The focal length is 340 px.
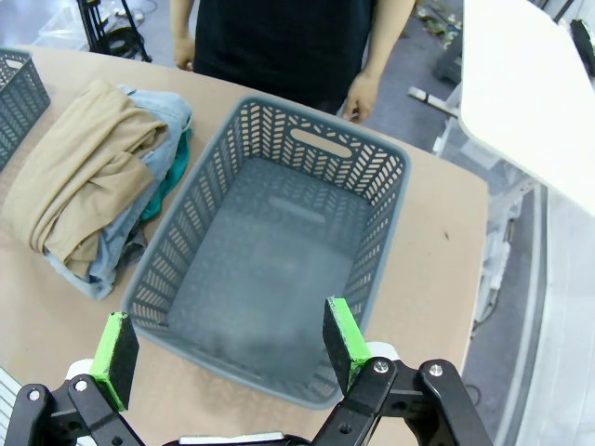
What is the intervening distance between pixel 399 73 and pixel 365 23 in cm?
151.2

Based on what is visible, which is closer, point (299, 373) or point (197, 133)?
point (299, 373)

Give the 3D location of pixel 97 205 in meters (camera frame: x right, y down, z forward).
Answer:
(-0.231, -0.027, 0.343)

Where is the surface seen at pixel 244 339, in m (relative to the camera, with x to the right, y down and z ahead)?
(-0.065, 0.136, 0.396)

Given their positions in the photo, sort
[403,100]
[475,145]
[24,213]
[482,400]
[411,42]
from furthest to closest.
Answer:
[411,42] → [403,100] → [475,145] → [482,400] → [24,213]

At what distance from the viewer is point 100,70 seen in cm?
54.3

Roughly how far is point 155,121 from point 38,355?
36.7 centimetres

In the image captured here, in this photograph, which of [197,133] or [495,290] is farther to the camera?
[495,290]

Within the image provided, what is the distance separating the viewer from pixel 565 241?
1.355m

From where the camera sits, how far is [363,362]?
0.309 feet

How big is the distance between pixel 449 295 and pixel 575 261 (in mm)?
1376

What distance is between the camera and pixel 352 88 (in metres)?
0.663

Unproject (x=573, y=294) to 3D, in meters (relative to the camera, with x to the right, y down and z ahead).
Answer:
(1.296, 0.305, 1.181)

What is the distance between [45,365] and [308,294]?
1.274 ft

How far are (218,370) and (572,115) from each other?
106.4 centimetres

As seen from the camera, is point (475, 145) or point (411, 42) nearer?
point (475, 145)

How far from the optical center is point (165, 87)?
1.757 ft

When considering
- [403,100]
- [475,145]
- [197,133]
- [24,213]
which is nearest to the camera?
[24,213]

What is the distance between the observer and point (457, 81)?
73.83 inches

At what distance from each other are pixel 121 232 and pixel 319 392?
0.294 metres

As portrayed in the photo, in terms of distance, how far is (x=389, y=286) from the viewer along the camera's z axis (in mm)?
446

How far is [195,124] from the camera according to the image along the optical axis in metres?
0.510

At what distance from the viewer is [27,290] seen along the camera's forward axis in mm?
380
